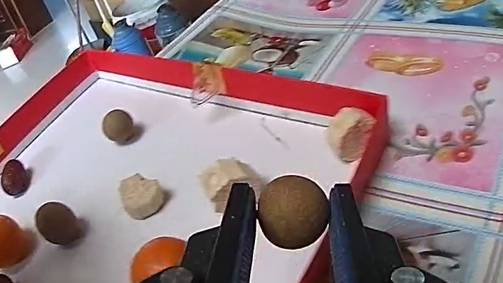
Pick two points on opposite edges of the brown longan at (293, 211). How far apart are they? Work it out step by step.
Real span ≈ 2.1 cm
Edges: (293, 175), (293, 250)
Apparent span = 250 - 175 = 75 px
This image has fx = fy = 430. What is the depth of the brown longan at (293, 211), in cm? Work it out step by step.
Distance from the camera = focal length · real span / apparent span = 430 · 2.1 / 75 = 12.0 cm
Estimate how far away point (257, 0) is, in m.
0.418
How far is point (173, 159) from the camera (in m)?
0.251
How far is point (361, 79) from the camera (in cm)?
28.6
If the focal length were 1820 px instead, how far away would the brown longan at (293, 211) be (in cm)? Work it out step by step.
Distance from the camera = focal length · real span / apparent span = 1820 · 2.1 / 75 = 51.0 cm
